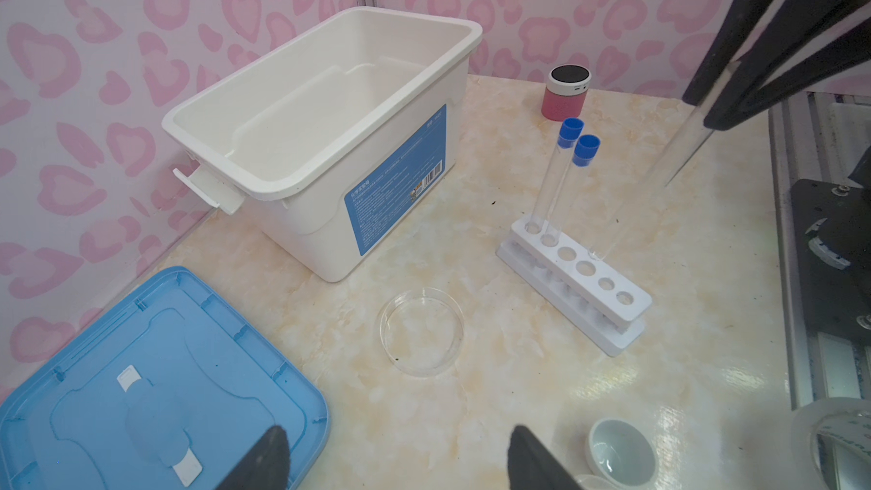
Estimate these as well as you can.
(1) For a robot that picked up the petri dish at x=421, y=323, which way would it carry it to reach the test tube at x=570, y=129, left or right in the frame?
Solution: right
(2) Which direction in the image, down or up, should the test tube be moved toward the petri dish at x=421, y=323?
Solution: down
